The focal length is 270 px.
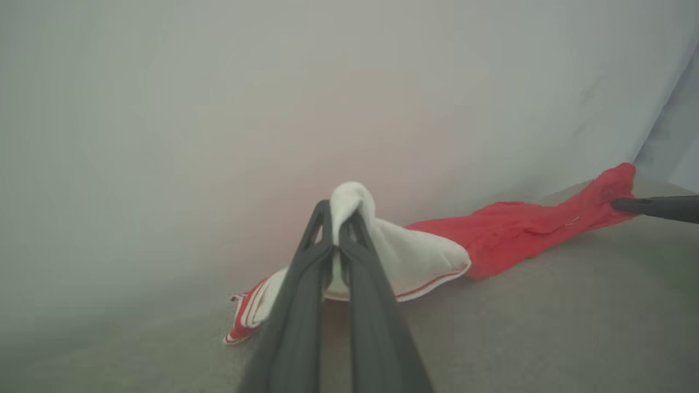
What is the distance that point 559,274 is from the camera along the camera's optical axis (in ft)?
0.87

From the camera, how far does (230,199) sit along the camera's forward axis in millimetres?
340

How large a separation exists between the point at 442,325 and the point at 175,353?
8.66 inches

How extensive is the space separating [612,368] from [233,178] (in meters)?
0.39

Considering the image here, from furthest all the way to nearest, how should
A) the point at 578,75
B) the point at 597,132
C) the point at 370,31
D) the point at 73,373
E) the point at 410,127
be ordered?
the point at 597,132 → the point at 578,75 → the point at 410,127 → the point at 370,31 → the point at 73,373

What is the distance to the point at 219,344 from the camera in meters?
0.22

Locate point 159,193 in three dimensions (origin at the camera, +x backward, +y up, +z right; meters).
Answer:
(-0.298, -0.008, -0.215)

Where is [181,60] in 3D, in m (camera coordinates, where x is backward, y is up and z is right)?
(-0.252, 0.121, -0.162)

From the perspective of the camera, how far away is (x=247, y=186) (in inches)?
13.42

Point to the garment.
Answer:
[508, 229]

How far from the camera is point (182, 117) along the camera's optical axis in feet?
0.90

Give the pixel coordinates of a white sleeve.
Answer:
(415, 256)

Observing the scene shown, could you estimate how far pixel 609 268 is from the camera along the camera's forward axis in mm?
268

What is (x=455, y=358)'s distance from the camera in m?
0.20

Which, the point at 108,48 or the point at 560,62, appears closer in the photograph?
the point at 108,48

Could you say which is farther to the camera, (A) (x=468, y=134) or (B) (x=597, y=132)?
(B) (x=597, y=132)

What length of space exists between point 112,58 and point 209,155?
0.12 m

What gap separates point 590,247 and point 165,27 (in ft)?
1.62

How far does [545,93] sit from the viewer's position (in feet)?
1.47
